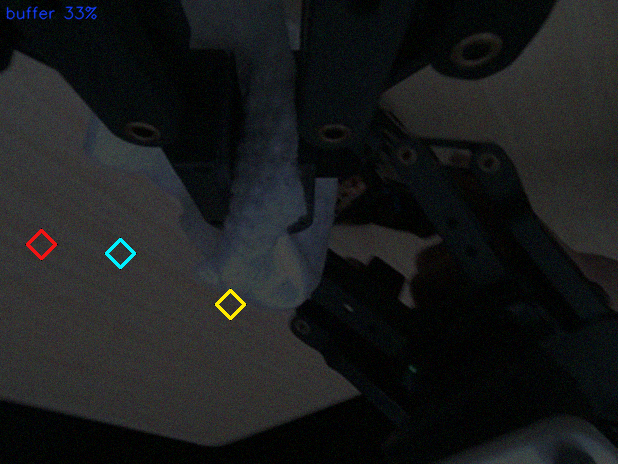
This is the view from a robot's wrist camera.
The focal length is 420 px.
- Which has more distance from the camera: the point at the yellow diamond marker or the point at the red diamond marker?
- The point at the yellow diamond marker is the farther one.
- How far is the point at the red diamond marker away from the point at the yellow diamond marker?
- About 14.3 cm.
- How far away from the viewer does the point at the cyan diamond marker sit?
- Roughly 28.5 cm from the viewpoint.
